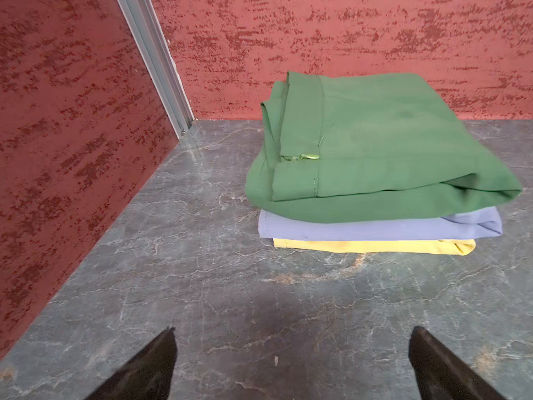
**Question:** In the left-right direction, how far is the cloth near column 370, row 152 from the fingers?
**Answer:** right: 6.5 centimeters

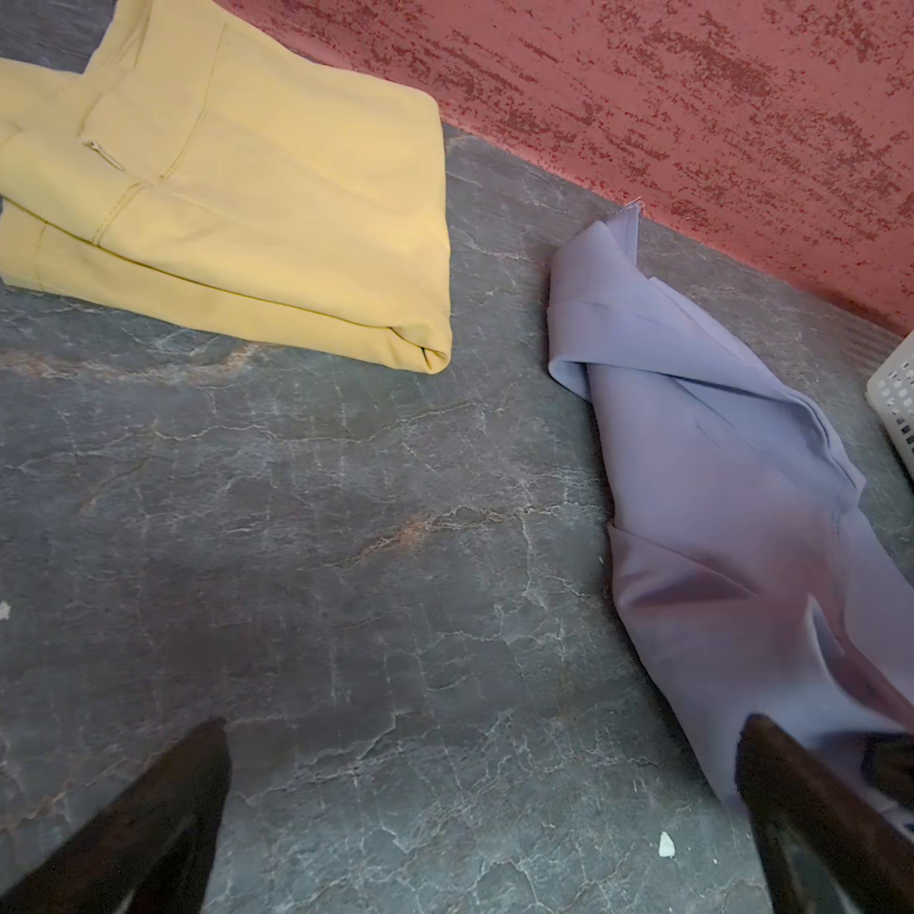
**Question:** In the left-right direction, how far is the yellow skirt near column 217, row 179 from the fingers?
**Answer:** left: 12.8 centimeters

